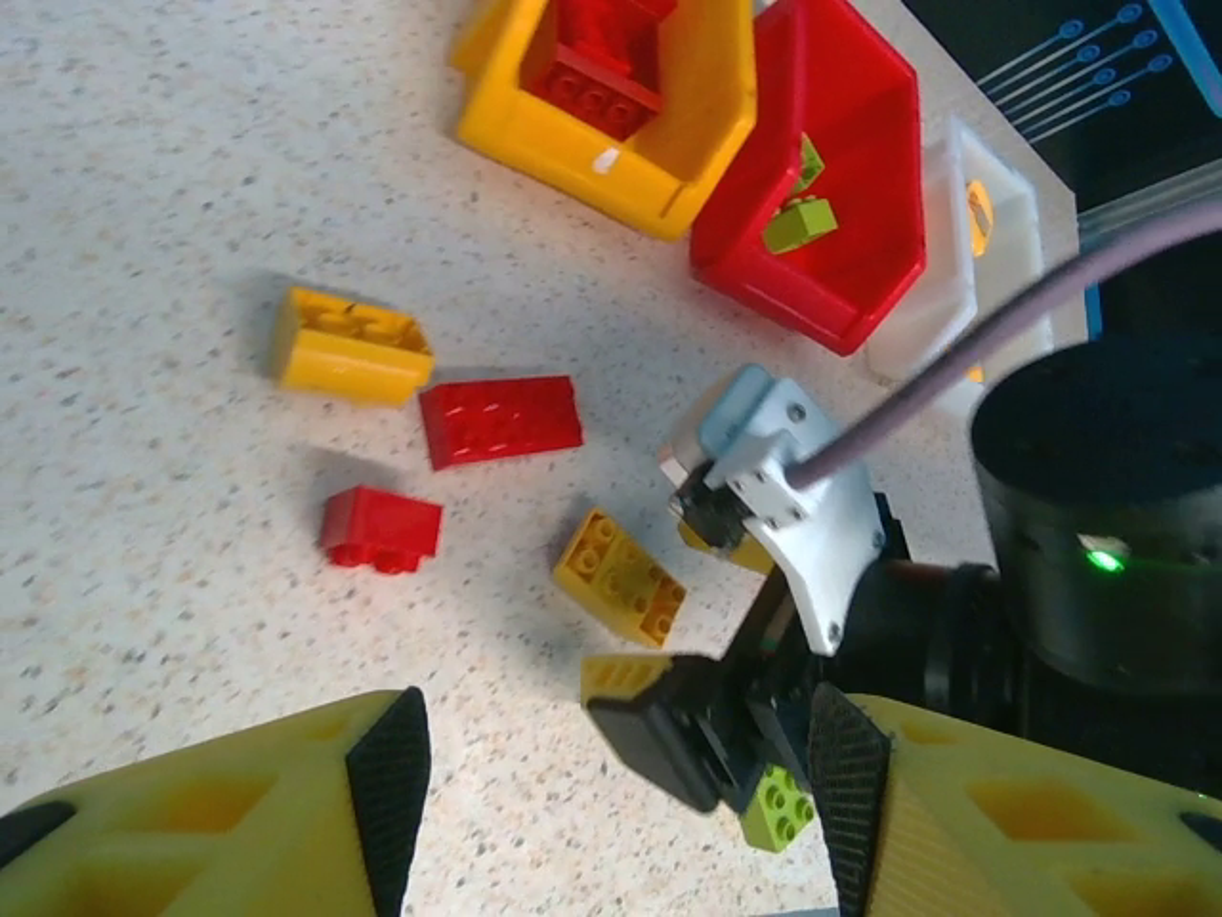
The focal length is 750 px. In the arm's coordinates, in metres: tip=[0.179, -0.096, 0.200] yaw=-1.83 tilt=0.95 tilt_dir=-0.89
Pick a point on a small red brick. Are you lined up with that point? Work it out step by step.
Small red brick: pixel (379, 530)
Going straight down, the gripper lands at: (241, 673)
Gap right in the picture ~ 0.030 m
Gap up in the picture ~ 0.047 m
Picture right, in the arm's axes = (cos(yaw), sin(yaw)) = (cos(-1.83), sin(-1.83)) = (-0.256, -0.967)
Picture up, in the arm's axes = (-sin(yaw), cos(yaw)) = (0.967, -0.256)
Move = gap right * picture right + gap up * picture up = 0.030 * (-0.256, -0.967) + 0.047 * (0.967, -0.256) = (0.038, -0.041) m
Target = tip + move = (0.179, -0.096) + (0.038, -0.041) = (0.217, -0.137) m
Distance to move = sqrt(0.038**2 + (-0.041)**2) = 0.056 m
Lined up (within 0.02 m)? 0.056 >= 0.02, so no
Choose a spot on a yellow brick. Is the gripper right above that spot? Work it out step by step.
Yellow brick: pixel (350, 344)
Going straight down, the gripper lands at: (241, 673)
Gap right in the picture ~ 0.012 m
Gap up in the picture ~ 0.106 m
Picture right, in the arm's axes = (cos(yaw), sin(yaw)) = (cos(-1.83), sin(-1.83)) = (-0.256, -0.967)
Picture up, in the arm's axes = (-sin(yaw), cos(yaw)) = (0.967, -0.256)
Move = gap right * picture right + gap up * picture up = 0.012 * (-0.256, -0.967) + 0.106 * (0.967, -0.256) = (0.099, -0.039) m
Target = tip + move = (0.179, -0.096) + (0.099, -0.039) = (0.278, -0.135) m
Distance to move = sqrt(0.099**2 + (-0.039)**2) = 0.106 m
Lined up (within 0.02 m)? 0.106 >= 0.02, so no
